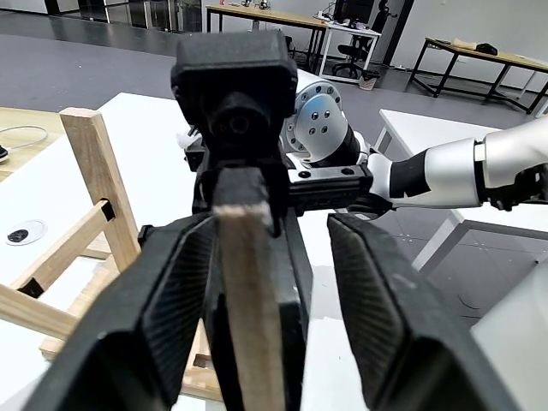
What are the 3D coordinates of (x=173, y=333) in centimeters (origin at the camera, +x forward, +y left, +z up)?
(6.2, 2.3, -2.9)

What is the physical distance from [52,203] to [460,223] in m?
0.856

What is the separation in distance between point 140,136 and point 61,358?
0.771 m

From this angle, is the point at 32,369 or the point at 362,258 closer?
the point at 362,258

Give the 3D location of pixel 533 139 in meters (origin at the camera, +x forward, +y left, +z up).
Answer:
(0.228, -0.231, 0.064)

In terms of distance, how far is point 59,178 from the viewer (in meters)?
0.535

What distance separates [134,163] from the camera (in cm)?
60.9

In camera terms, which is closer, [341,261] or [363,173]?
[341,261]

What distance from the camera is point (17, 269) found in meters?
0.373

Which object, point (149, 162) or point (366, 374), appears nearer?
point (366, 374)

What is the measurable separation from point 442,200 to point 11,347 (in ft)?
1.707

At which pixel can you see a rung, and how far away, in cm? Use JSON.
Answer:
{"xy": [63, 253], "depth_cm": 25.3}

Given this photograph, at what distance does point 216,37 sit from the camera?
9.5 cm

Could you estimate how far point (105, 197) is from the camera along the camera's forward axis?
11.96 inches

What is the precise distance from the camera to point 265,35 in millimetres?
93

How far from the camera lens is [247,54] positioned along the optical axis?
9.1 centimetres

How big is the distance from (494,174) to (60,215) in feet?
2.057

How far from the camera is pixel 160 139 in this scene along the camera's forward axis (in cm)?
70.7
